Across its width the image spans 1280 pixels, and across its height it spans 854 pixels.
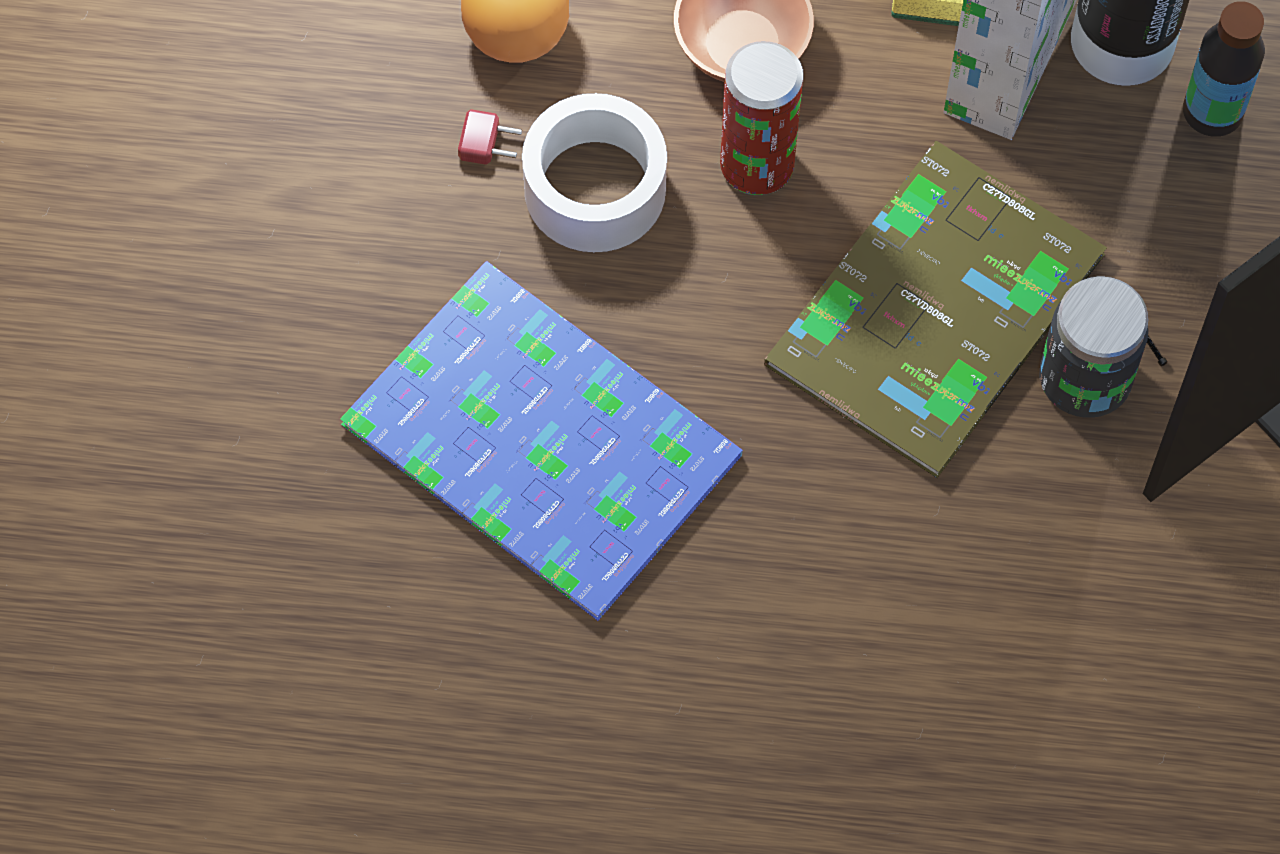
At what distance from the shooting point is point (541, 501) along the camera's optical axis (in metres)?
2.365

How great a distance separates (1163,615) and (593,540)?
389mm

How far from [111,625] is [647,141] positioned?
50.1 centimetres

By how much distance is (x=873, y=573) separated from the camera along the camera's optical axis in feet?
7.730

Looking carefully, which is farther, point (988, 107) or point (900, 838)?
point (988, 107)

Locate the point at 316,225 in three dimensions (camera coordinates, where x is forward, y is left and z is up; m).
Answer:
(2.460, 0.229, 0.143)

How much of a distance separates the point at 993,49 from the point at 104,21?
64.8cm

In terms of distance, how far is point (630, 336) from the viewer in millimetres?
2427

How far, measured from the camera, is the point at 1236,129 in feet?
8.190

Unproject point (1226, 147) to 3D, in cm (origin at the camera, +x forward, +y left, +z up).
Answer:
(249.0, -42.1, 20.0)

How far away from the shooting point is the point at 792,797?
2.292m

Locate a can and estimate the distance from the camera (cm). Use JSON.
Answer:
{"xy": [760, 117], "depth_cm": 236.3}

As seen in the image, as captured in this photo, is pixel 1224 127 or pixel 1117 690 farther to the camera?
pixel 1224 127

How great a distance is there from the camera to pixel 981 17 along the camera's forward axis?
7.757 ft

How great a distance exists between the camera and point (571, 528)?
2357 millimetres

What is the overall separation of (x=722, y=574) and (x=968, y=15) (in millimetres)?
417

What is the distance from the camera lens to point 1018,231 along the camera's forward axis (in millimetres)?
2449
